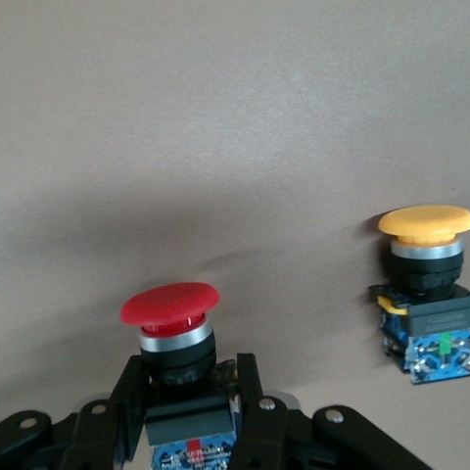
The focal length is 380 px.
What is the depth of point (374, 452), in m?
0.092
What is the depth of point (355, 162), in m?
0.185
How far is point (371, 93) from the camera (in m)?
0.181
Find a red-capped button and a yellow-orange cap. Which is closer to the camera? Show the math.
Red-capped button: at (167, 310), depth ≈ 14.0 cm
Yellow-orange cap: at (420, 225), depth ≈ 16.3 cm
Comparison: 14.0 < 16.3
Closer: red-capped button
